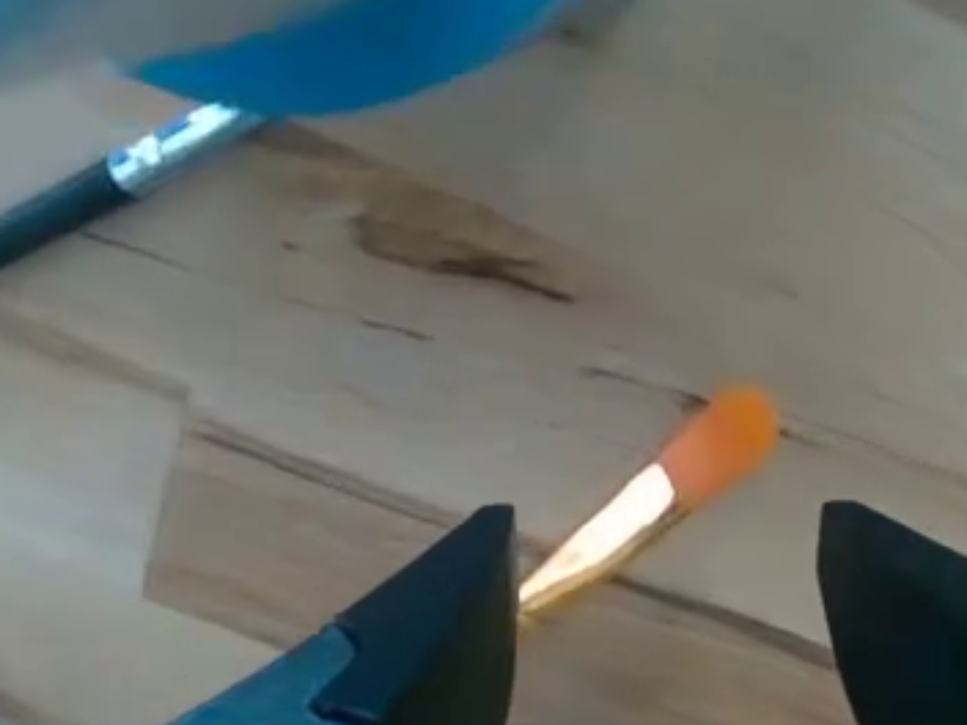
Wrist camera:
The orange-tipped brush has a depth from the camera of 5.1 in.
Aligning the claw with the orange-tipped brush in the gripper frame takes 0.3 in to the right and 0.1 in up.
